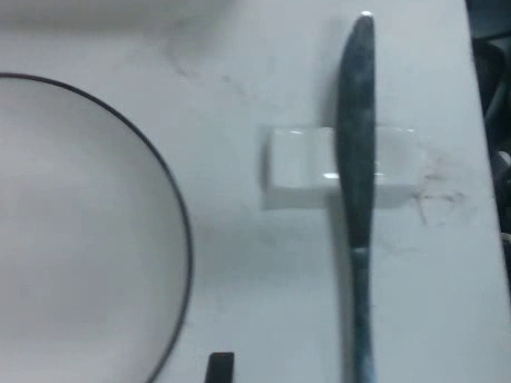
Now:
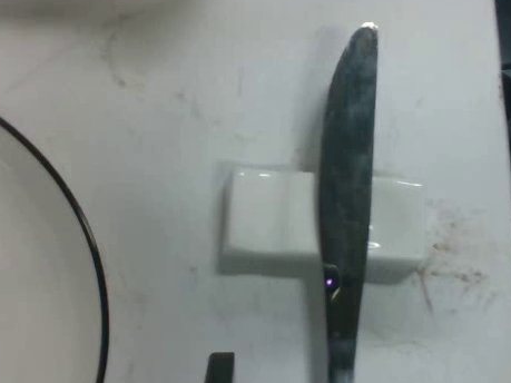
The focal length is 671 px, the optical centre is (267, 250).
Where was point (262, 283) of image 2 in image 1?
[298, 213]
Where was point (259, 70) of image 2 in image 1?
[285, 54]
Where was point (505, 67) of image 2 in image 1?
[489, 38]
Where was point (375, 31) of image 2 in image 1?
[372, 18]
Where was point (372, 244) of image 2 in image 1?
[377, 174]
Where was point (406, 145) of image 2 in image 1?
[400, 103]
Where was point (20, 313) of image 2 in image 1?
[125, 245]
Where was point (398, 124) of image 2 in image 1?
[392, 87]
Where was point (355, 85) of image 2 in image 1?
[359, 60]
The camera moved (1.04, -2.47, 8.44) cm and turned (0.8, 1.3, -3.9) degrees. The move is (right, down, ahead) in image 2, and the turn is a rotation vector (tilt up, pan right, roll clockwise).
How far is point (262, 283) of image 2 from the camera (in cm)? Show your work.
In image 1: (298, 213)
Lens distortion: small
Corrected for the turn = (298, 213) rotated by (-0.8, -1.3, 3.9) degrees = (285, 224)
Shift in y = 224 - 283 = -59 px
Pixels from centre = 224 - 250 = -26 px
Depth = (focal length * move down - pixels from centre * move ahead) / shift = (671 * (-2.47) - (-26) * 8.44) / (-59) = (-1657.37 - (-219.44)) / (-59) = -1437.93 / (-59) = 24.4 cm
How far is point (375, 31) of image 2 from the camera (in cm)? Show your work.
In image 1: (372, 18)
Lens distortion: small
Corrected for the turn = (372, 18) rotated by (-0.8, -1.3, 3.9) degrees = (371, 36)
Shift in y = 36 - 31 = 5 px, too small to triangulate
Estimated depth: about 25.5 cm
